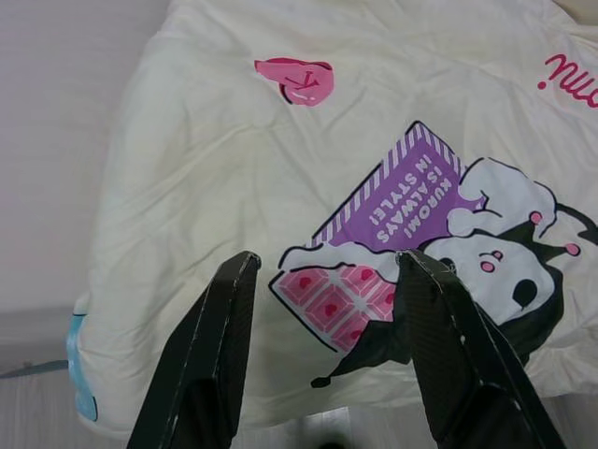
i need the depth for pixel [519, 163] 33.0 centimeters.
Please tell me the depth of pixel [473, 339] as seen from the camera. 7.3 centimeters.
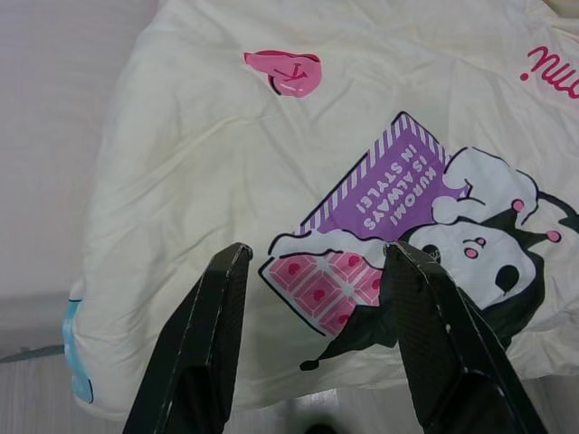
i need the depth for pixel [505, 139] 33.3 centimeters.
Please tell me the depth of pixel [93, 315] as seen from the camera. 27.6 centimeters.
